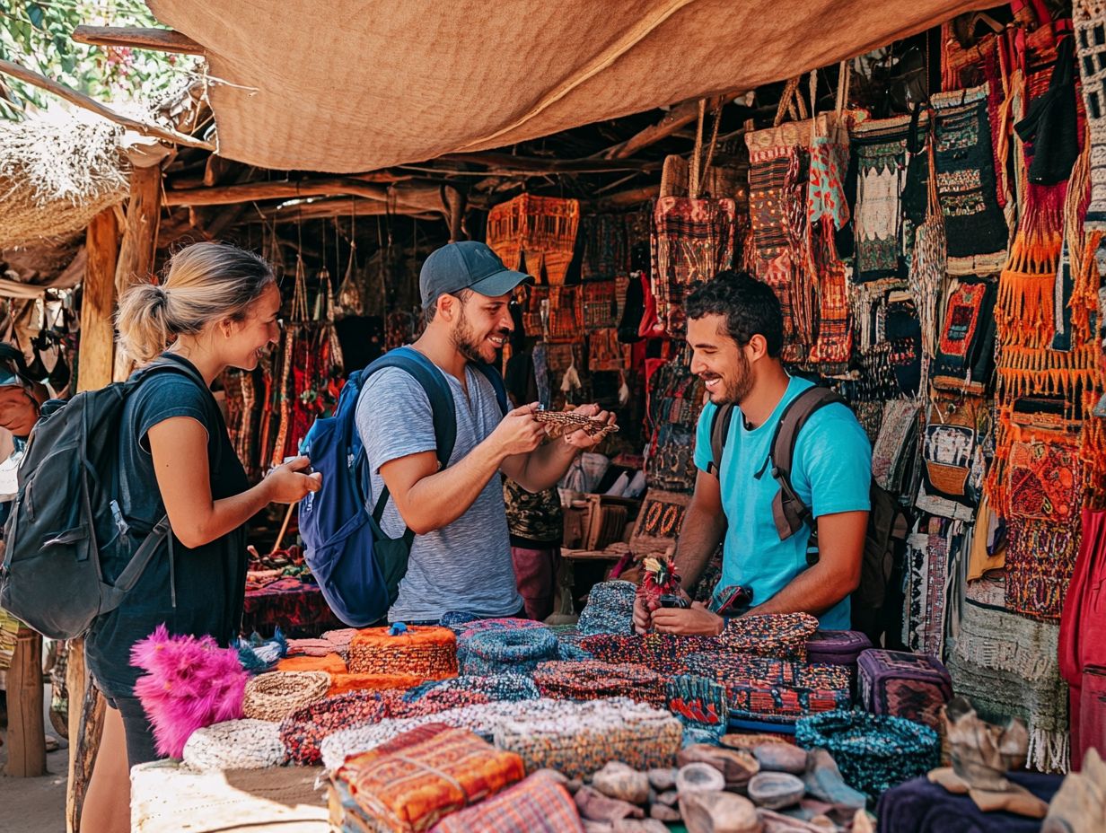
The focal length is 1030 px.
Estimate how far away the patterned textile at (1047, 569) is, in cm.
314.5
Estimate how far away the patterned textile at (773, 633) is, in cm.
232.4
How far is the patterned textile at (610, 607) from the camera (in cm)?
297.3
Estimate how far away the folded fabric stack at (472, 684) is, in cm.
220.3
